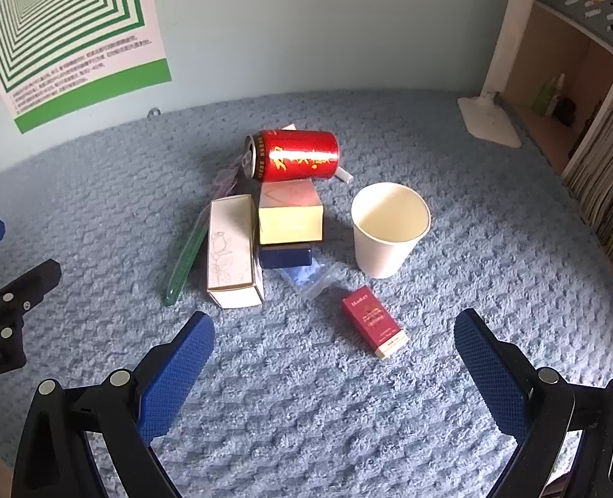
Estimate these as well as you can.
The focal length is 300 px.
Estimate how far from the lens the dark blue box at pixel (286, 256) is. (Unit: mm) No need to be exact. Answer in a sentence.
Seen from the camera, the dark blue box at pixel (286, 256) lies at a depth of 305 mm.
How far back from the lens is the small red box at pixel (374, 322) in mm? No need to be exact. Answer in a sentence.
From where the picture was taken, the small red box at pixel (374, 322) is about 288 mm away.
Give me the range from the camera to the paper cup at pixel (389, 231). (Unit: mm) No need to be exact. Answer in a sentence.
From the viewpoint of this photo, the paper cup at pixel (389, 231) is 327 mm away.
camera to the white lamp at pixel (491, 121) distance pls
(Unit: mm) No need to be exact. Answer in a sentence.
From the viewpoint of this photo, the white lamp at pixel (491, 121) is 506 mm away.
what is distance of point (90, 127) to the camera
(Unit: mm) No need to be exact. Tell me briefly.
Point (90, 127) is at a depth of 517 mm.
